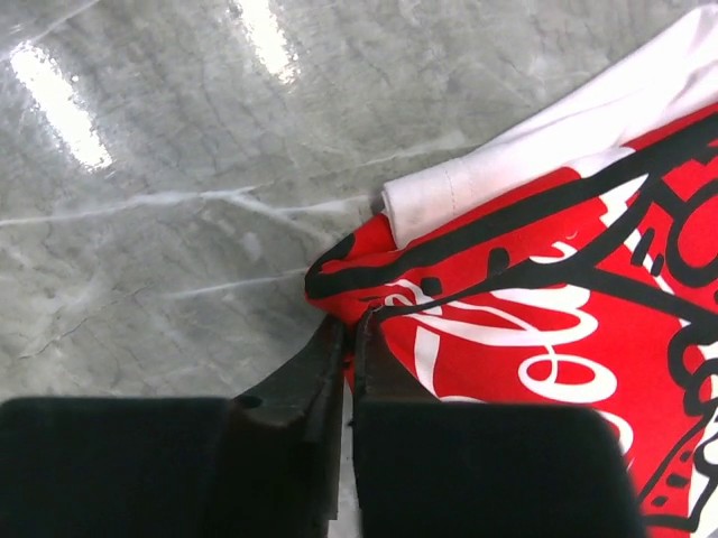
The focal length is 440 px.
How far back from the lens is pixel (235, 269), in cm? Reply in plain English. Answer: Pixel (235, 269) lies at roughly 14.0 centimetres from the camera.
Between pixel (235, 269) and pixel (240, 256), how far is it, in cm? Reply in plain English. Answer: The 3D distance between pixel (240, 256) and pixel (235, 269) comes to 0.5 centimetres.
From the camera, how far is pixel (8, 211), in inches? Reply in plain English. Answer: The distance between the lens and pixel (8, 211) is 4.6 inches.
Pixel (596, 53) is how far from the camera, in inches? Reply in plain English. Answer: The camera sees pixel (596, 53) at a depth of 5.9 inches.
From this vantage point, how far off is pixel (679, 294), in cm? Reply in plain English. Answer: The distance from the camera to pixel (679, 294) is 16.0 centimetres.
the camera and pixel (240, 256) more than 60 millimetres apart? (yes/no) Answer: yes
